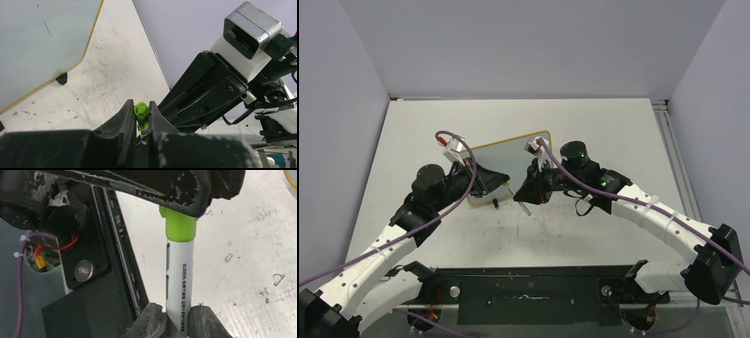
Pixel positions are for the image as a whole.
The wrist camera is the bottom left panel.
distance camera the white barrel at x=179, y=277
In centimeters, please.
13.3 centimeters
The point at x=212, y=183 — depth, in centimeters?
11.8 centimeters
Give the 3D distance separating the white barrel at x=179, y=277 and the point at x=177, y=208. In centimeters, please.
3.2 centimeters
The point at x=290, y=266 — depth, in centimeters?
34.6 centimeters
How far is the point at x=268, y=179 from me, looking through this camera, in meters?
0.386 meters
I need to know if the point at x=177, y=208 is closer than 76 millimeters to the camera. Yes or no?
No
